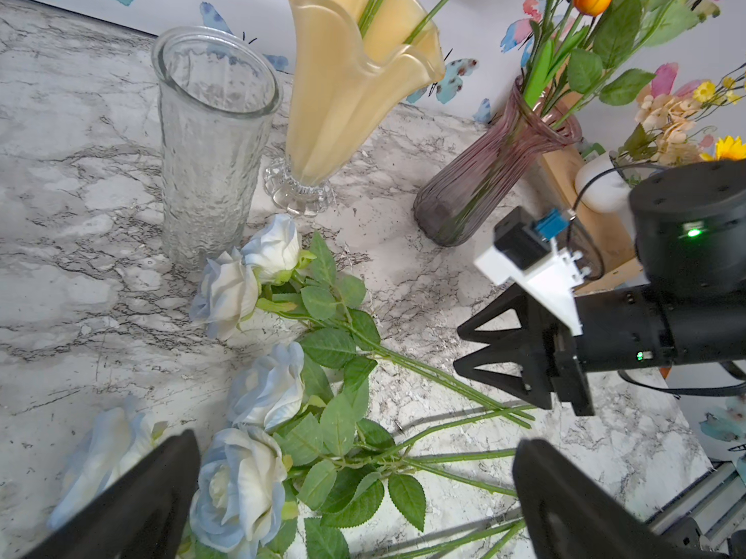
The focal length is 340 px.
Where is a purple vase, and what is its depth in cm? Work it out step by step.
Pixel: (467, 189)
Edge pixels: (433, 241), (542, 116)
Size in the image = √((542 - 433)² + (241 - 116)²) = 166 px
Physical size ≈ 19.6 cm
Distance = focal length · physical size / size in the image = 340 · 19.6 / 166 = 40.1 cm
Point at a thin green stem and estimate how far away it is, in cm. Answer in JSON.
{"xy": [413, 462], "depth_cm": 33.5}
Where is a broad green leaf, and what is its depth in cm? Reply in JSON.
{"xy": [406, 492], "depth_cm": 30.4}
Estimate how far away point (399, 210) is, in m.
0.521
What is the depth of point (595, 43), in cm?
37.4
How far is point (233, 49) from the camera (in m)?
0.239
